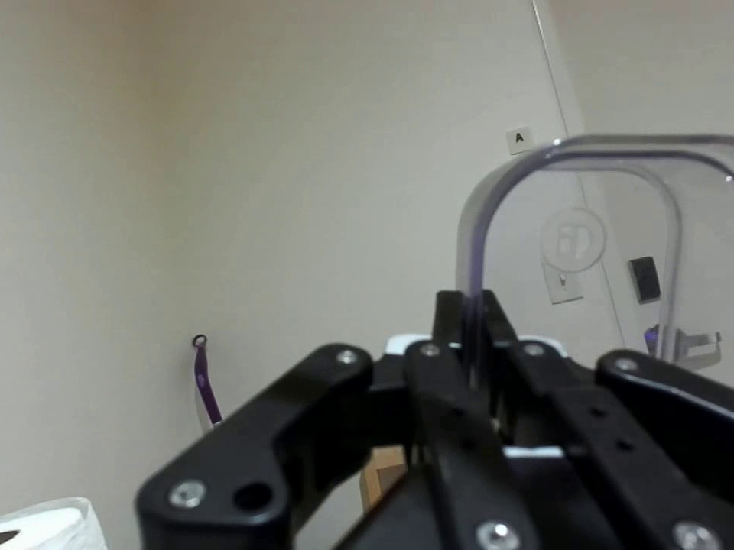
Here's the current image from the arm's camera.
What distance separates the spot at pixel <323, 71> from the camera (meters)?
1.4
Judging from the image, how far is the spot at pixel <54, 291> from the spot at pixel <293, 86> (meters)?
0.8
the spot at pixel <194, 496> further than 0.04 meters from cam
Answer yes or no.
Yes
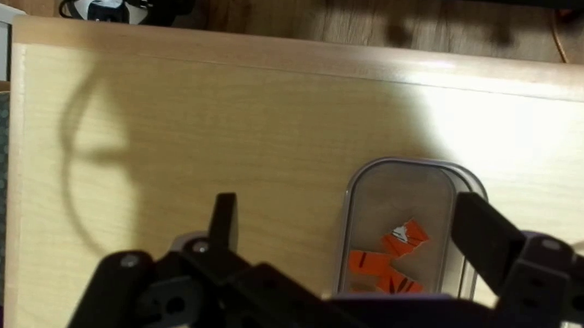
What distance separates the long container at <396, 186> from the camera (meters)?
0.3
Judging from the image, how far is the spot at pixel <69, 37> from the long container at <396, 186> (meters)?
0.3
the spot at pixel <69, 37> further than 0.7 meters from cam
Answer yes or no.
No
